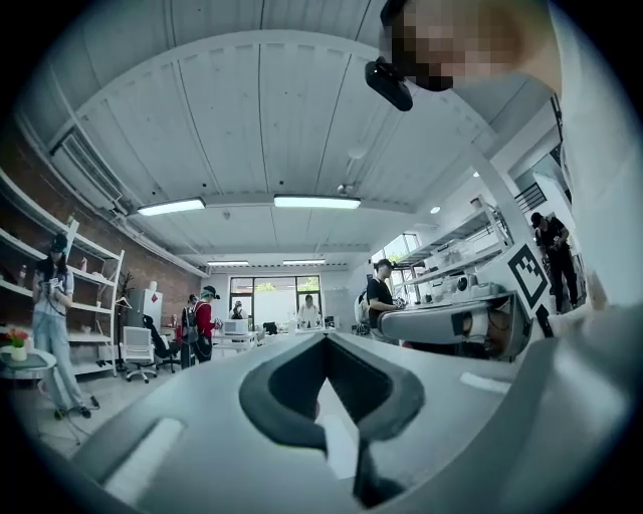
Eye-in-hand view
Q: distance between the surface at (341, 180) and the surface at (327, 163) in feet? 1.2
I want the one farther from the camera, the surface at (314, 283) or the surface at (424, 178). surface at (314, 283)
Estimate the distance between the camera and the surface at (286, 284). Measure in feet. 18.0
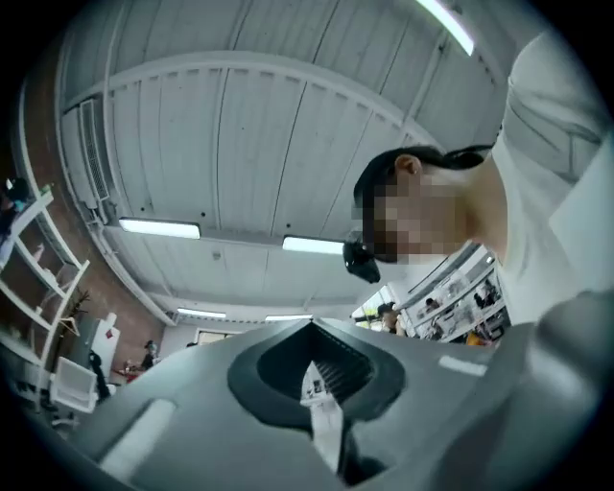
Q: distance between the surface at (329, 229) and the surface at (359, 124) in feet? 4.6
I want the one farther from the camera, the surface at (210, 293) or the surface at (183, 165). surface at (210, 293)
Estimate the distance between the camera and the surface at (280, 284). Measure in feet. 9.7
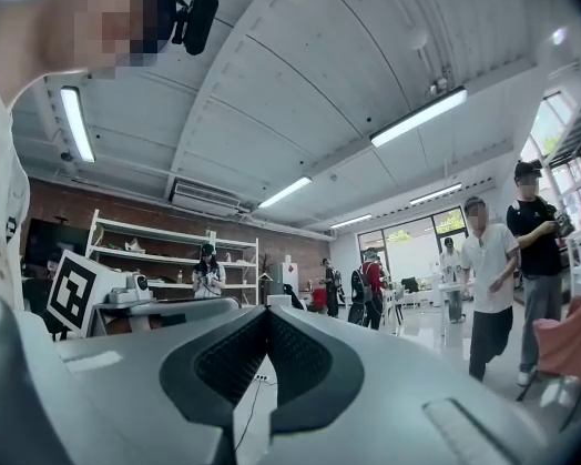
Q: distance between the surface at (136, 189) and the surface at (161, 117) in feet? 6.7
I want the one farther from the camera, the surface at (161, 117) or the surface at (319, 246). surface at (319, 246)
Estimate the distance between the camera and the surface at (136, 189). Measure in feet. 8.3
